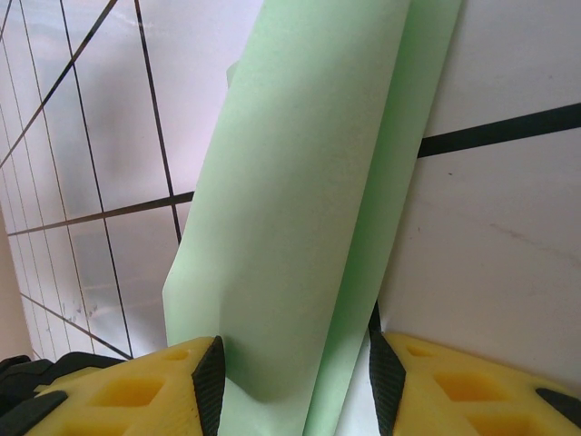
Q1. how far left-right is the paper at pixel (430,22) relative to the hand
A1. Should be 2.6 centimeters to the right.

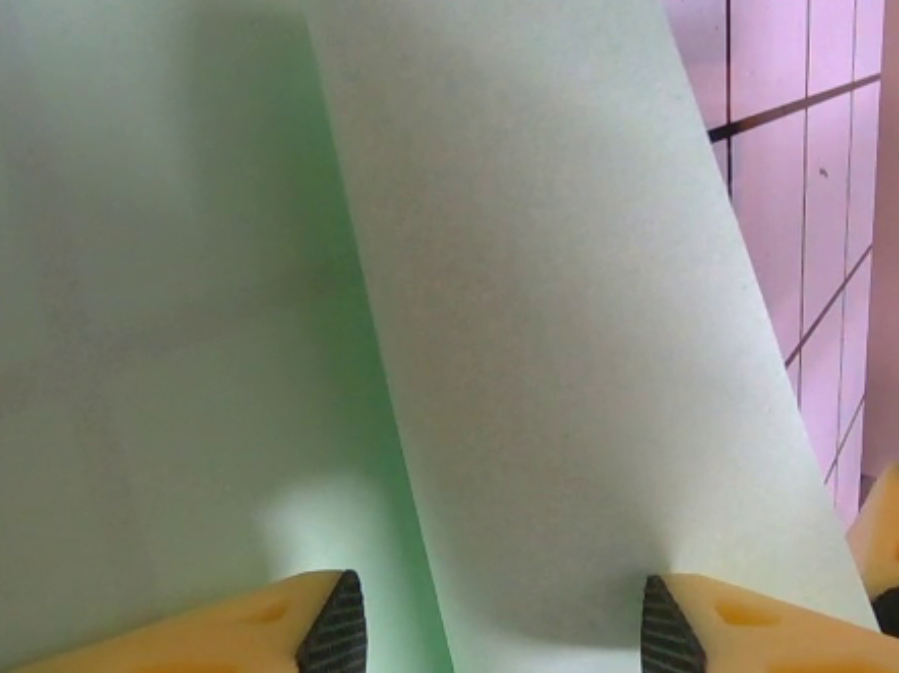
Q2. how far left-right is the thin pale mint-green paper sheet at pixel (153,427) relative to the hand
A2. Should be 3.6 centimeters to the left.

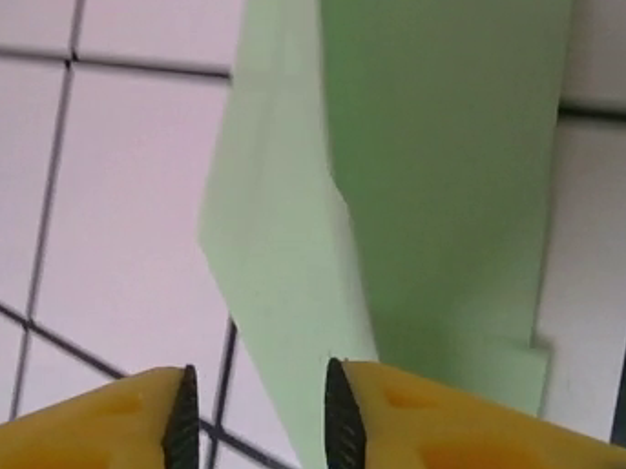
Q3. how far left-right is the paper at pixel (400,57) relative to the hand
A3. Should be 3.5 centimeters to the right.

